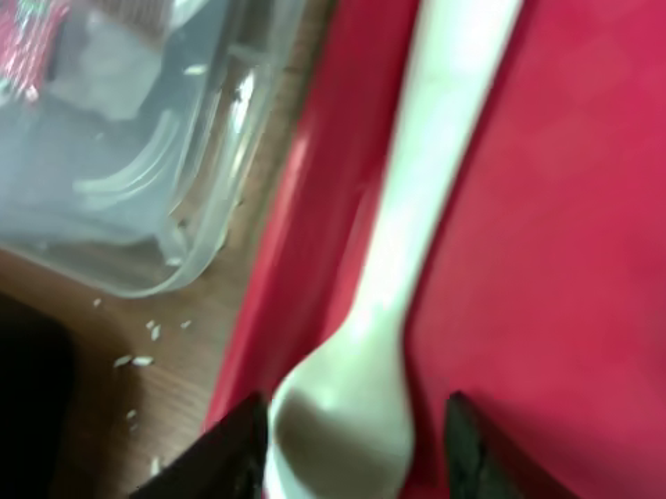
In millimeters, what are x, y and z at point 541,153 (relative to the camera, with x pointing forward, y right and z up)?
(97, 46, 21)

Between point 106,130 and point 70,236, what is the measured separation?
0.120 feet

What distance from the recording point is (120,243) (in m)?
0.136

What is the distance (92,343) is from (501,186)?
127 millimetres

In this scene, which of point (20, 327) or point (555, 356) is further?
point (20, 327)

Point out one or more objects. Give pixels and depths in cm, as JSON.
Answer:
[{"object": "white plastic spoon", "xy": [403, 264], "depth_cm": 10.1}]

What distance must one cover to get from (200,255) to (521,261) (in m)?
0.083

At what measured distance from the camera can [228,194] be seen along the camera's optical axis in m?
0.122

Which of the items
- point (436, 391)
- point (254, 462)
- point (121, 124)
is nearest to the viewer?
point (254, 462)

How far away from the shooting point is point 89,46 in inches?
4.31

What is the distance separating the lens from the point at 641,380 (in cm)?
8.8

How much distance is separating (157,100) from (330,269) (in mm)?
68

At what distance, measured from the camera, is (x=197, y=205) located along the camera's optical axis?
4.89 inches

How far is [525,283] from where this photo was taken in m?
0.097

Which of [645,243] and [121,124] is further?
[121,124]

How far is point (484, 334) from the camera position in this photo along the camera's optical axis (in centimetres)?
10.0

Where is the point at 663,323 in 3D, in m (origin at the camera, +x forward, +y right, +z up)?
(0.087, 0.067, -0.015)

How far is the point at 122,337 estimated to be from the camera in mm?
137
